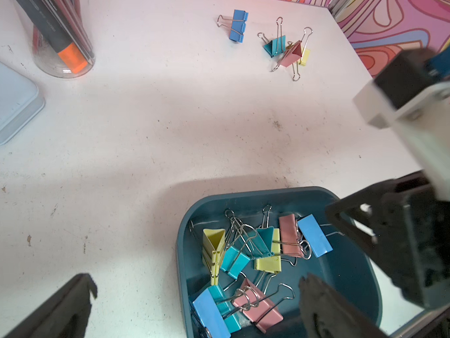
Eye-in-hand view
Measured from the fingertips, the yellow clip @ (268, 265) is twenty-three centimetres away.
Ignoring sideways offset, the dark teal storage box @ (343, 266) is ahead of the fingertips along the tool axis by fifteen centimetres.
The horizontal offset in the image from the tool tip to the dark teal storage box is twenty-one centimetres to the right.
